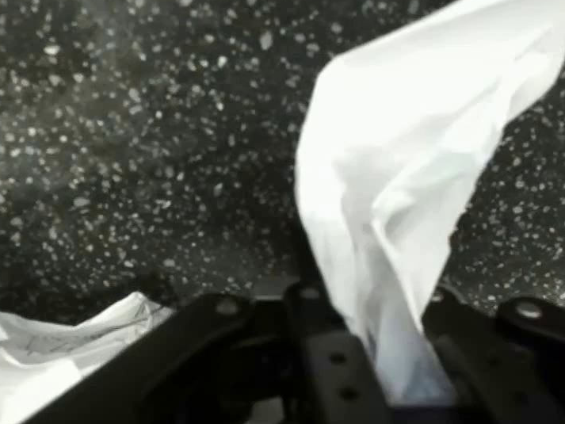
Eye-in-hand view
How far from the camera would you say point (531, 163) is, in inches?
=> 6.2
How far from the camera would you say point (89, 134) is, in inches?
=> 5.9
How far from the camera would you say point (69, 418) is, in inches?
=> 3.5
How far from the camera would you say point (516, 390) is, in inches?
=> 3.8
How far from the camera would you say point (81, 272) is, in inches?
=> 7.2
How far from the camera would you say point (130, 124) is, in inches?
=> 5.8
